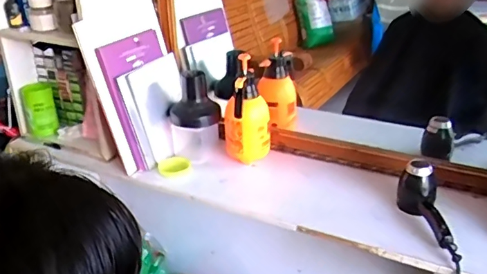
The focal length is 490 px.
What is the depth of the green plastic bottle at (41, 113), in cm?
160.4
